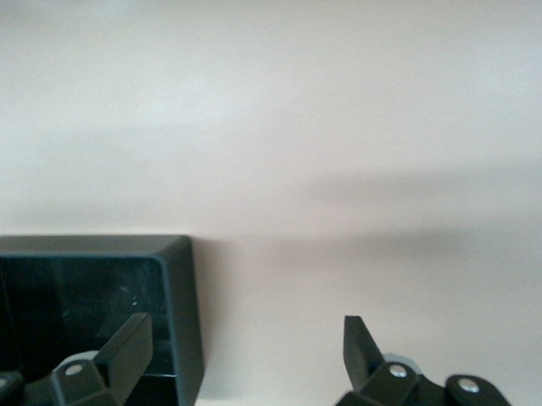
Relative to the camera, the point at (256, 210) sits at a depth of 423mm.
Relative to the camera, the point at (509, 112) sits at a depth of 366mm.
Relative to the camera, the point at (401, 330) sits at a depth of 434mm.
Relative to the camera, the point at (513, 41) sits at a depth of 352mm.
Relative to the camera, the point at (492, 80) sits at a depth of 362mm.
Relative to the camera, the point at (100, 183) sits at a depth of 440mm.
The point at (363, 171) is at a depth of 398mm.
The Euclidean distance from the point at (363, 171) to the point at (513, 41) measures 209mm.
